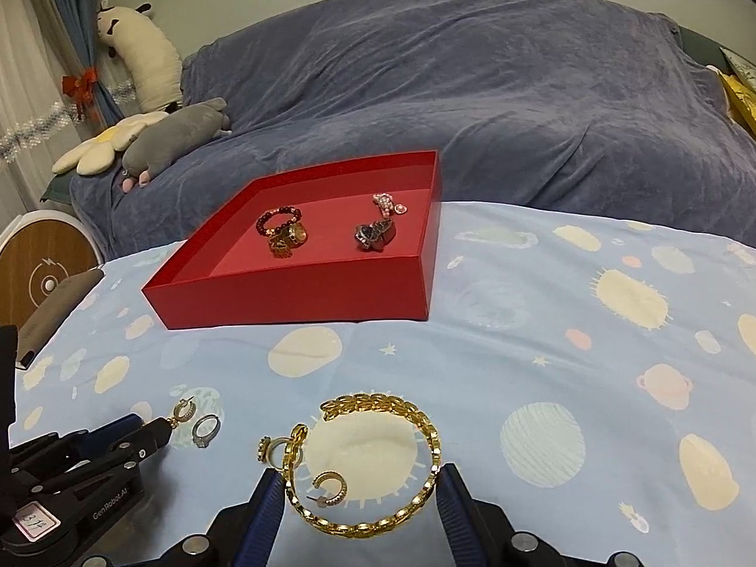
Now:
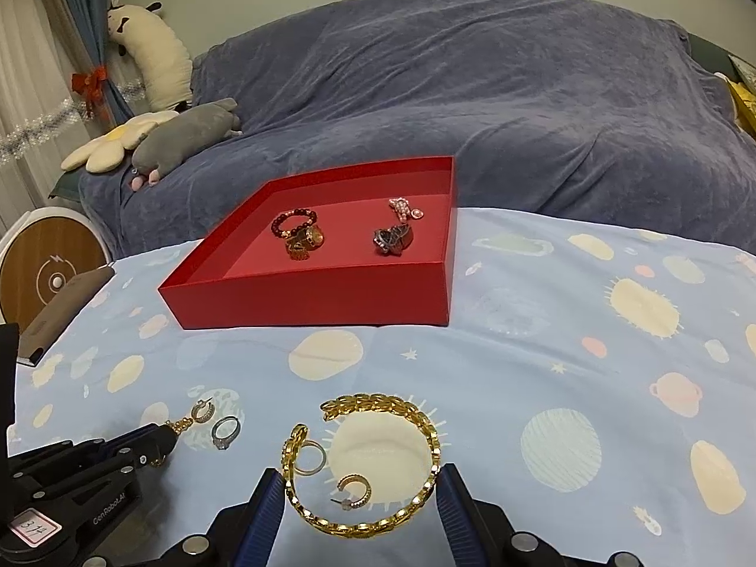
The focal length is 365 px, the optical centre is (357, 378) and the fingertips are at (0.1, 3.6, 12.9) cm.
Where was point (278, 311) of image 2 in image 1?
[258, 309]
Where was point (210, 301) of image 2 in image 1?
[194, 301]
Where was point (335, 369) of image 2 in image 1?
[314, 365]
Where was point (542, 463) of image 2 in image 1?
[522, 458]
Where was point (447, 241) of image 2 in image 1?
[426, 235]
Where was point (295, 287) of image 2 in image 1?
[277, 284]
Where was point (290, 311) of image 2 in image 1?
[271, 309]
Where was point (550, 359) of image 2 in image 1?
[531, 352]
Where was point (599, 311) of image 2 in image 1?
[585, 302]
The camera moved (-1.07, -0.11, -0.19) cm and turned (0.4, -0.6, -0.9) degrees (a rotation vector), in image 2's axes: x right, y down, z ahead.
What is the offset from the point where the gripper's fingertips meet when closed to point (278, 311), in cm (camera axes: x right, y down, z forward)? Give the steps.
In image 1: (258, 309)
Lens distortion: small
With the camera's turn undone = (258, 309) rotated by (-0.4, 0.6, 0.9) degrees = (263, 310)
Disparity in x = 263 - 278 = -15 px
Pixels from centre = 263 - 357 = -94 px
Depth = (focal length * move right - pixels from centre * move ahead) / disparity = (365 * (-1.07) - (-94) * (-0.19)) / (-15) = (-390.55 - 17.86) / (-15) = -408.41 / (-15) = 27.2 cm
Right of the camera ~ -6.1 cm
Down from the camera ~ -5.1 cm
From the fingertips = (right, down, depth) - fingertips = (-6.1, -5.1, 27.2) - (0.1, 3.6, 12.9) = (-6.2, -8.7, 14.3) cm
Between the fingers? no
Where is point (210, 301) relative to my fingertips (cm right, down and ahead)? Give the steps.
In image 1: (194, 301)
Lens distortion: too large to triangulate
Depth ~ 27.1 cm
Right of the camera ~ -11.8 cm
Down from the camera ~ -6.2 cm
From the fingertips = (right, down, depth) - fingertips = (-11.8, -6.2, 27.1) - (0.1, 3.6, 12.9) = (-11.9, -9.8, 14.2) cm
Between the fingers? no
